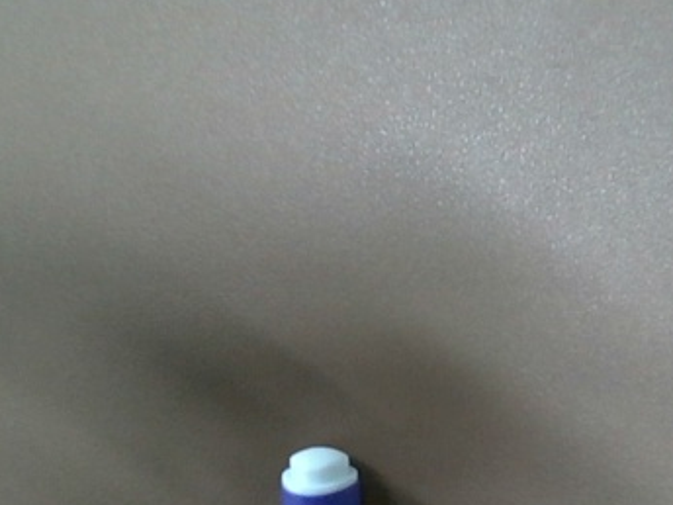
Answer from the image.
range to the spot at (149, 263): 15.5 centimeters
the spot at (566, 104) depth from viewpoint: 14.3 centimeters
range to the spot at (351, 208): 15.0 centimeters
the spot at (597, 239) camera range: 14.4 centimeters
the spot at (388, 59) distance to camera: 14.7 centimeters
the spot at (159, 498) camera depth: 15.8 centimeters
the spot at (124, 28) z-depth: 15.3 centimeters
